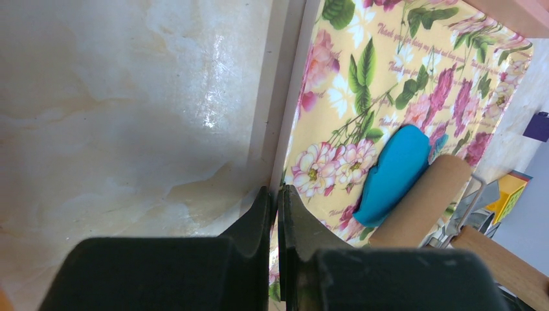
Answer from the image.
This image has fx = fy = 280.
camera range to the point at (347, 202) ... 202 millimeters
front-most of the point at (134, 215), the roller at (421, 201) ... The point at (134, 215)
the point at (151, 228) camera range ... 118 millimeters
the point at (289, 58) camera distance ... 124 millimeters
